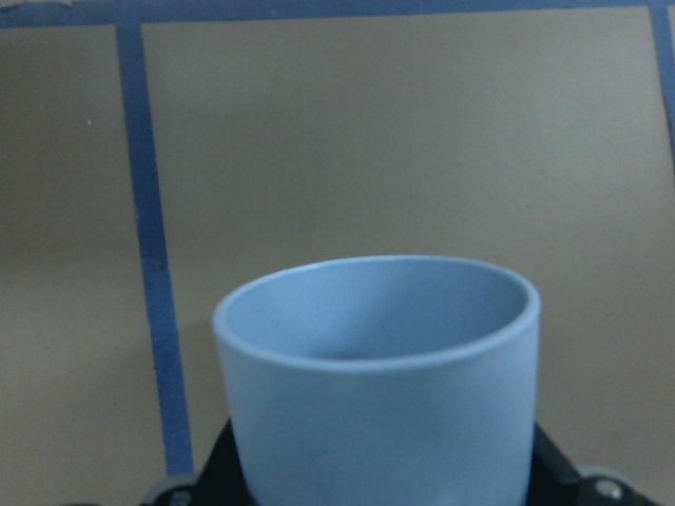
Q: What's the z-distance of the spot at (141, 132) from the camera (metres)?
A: 0.193 m
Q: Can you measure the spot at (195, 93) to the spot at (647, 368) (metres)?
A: 0.237 m
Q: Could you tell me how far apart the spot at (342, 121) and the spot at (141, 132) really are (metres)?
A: 0.081 m
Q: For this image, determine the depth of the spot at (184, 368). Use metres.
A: 0.193 m
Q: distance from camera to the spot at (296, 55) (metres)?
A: 0.206 m
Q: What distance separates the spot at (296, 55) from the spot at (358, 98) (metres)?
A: 0.031 m
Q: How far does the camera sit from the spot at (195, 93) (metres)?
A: 0.198 m
